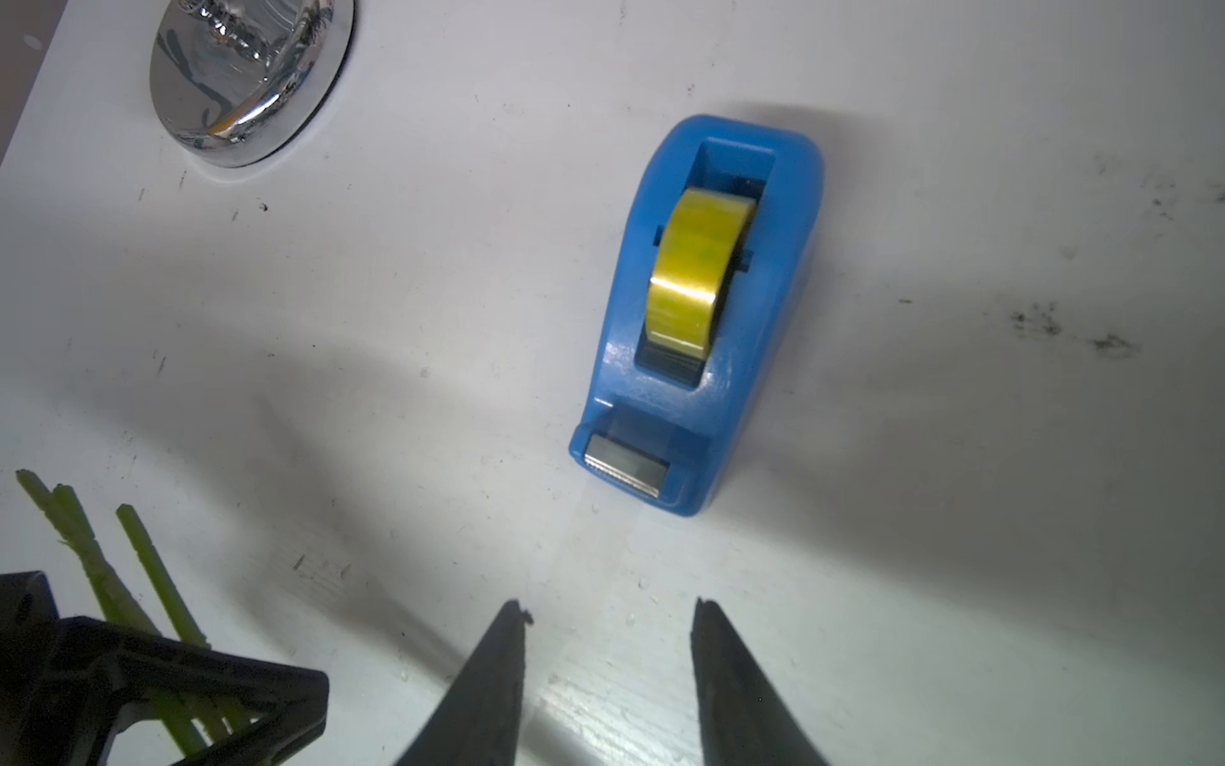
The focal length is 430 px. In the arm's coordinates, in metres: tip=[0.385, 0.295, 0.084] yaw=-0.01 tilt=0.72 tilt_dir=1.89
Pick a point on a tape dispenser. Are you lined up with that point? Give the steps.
Tape dispenser: pixel (696, 404)
Where the gripper would land if lowered straight down: (662, 563)
Error right in the image: about 0.017 m
Error up in the image: about 0.051 m
Image right, in the arm's axes = (cos(yaw), sin(yaw)) = (cos(-0.01), sin(-0.01)) = (1.000, -0.010)
Image up, in the arm's axes = (-sin(yaw), cos(yaw)) = (0.010, 1.000)
Move = error right * image right + error up * image up = 0.017 * (1.000, -0.010) + 0.051 * (0.010, 1.000) = (0.018, 0.051) m
Target = tip + move = (0.385, 0.295) + (0.018, 0.051) = (0.403, 0.346) m
Distance to move = sqrt(0.018^2 + 0.051^2) = 0.054 m
Lined up (within 0.02 m)? 0.054 >= 0.02, so no
